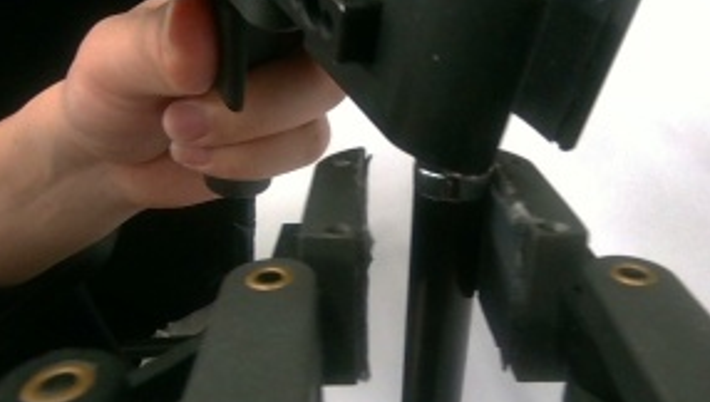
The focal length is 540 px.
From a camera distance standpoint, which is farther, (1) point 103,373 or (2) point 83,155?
(2) point 83,155

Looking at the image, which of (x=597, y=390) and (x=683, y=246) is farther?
(x=683, y=246)

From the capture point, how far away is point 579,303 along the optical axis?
0.069 m

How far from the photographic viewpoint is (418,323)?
0.303ft

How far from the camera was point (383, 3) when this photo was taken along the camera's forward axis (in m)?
0.064

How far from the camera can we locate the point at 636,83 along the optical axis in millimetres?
250

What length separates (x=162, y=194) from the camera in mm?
201

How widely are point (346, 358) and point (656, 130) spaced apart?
0.202 m

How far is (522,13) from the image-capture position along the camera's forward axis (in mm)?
53

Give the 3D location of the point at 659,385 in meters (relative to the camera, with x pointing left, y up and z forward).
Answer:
(-0.030, -0.018, 0.051)

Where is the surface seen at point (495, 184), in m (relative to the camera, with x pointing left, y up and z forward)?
(-0.022, 0.003, 0.084)

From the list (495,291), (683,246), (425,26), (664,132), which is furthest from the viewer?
(664,132)

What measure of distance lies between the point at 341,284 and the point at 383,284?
0.626 ft

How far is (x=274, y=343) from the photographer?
62 mm

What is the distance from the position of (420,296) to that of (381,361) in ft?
0.507

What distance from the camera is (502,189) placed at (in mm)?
82

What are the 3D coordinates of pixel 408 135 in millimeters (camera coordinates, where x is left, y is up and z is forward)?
(-7, 8, 66)

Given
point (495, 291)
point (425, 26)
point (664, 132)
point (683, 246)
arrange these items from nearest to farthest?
point (425, 26)
point (495, 291)
point (683, 246)
point (664, 132)

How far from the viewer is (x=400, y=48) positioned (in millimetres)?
62

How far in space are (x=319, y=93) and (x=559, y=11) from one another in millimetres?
100

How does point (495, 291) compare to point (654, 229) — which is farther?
point (654, 229)

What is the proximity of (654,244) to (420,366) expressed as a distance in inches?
5.45

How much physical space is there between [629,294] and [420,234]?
0.032 metres
